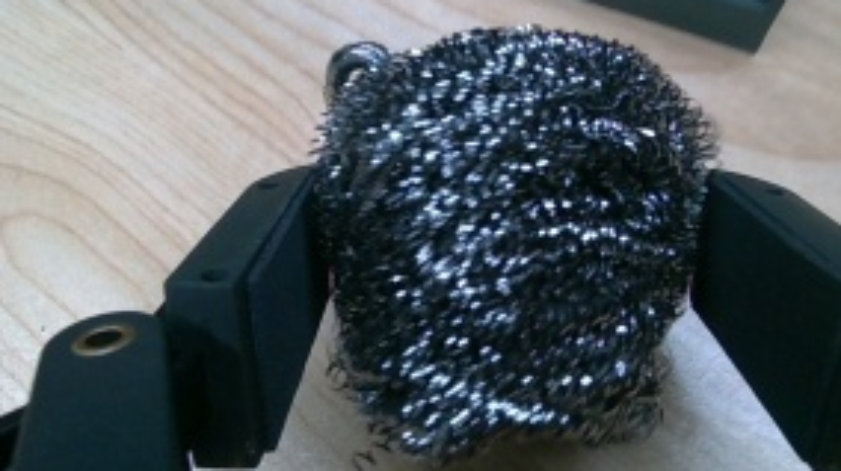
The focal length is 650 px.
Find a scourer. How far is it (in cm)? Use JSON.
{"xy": [516, 152], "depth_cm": 7.8}
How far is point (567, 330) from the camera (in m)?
0.08
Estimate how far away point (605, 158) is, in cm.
8.0
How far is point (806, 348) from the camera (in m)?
0.07
